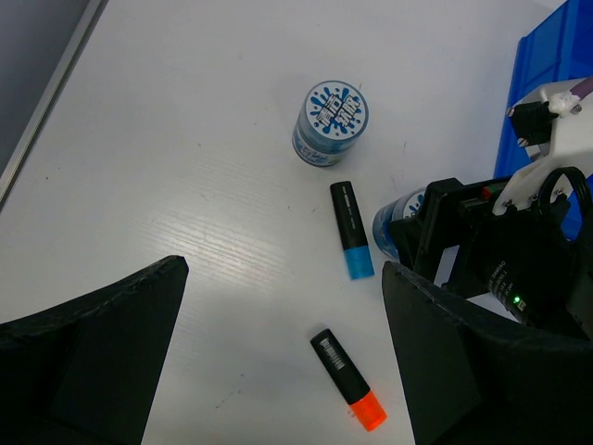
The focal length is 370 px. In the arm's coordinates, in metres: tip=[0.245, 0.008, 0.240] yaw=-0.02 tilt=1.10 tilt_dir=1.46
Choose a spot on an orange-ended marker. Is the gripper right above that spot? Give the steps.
Orange-ended marker: at (345, 375)
Going straight down, the gripper lands at: (251, 287)
Gap right in the image ~ 0.094 m
Gap up in the image ~ -0.085 m
Image right, in the arm's axes = (cos(yaw), sin(yaw)) = (cos(-0.02), sin(-0.02)) = (1.000, -0.020)
Image up, in the arm's axes = (-sin(yaw), cos(yaw)) = (0.020, 1.000)
Move = gap right * image right + gap up * image up = 0.094 * (1.000, -0.020) + (-0.085) * (0.020, 1.000) = (0.092, -0.087) m
Target = tip + move = (0.245, 0.008) + (0.092, -0.087) = (0.337, -0.079) m
Distance to move = sqrt(0.092**2 + (-0.087)**2) = 0.127 m
Lined up (within 0.02 m)? 0.127 >= 0.02, so no
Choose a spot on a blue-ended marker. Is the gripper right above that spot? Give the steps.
Blue-ended marker: at (353, 236)
Going straight down, the gripper lands at: (251, 287)
Gap right in the image ~ 0.103 m
Gap up in the image ~ 0.052 m
Image right, in the arm's axes = (cos(yaw), sin(yaw)) = (cos(-0.02), sin(-0.02)) = (1.000, -0.020)
Image up, in the arm's axes = (-sin(yaw), cos(yaw)) = (0.020, 1.000)
Move = gap right * image right + gap up * image up = 0.103 * (1.000, -0.020) + 0.052 * (0.020, 1.000) = (0.104, 0.050) m
Target = tip + move = (0.245, 0.008) + (0.104, 0.050) = (0.349, 0.058) m
Distance to move = sqrt(0.104**2 + 0.050**2) = 0.115 m
Lined up (within 0.02 m)? 0.115 >= 0.02, so no
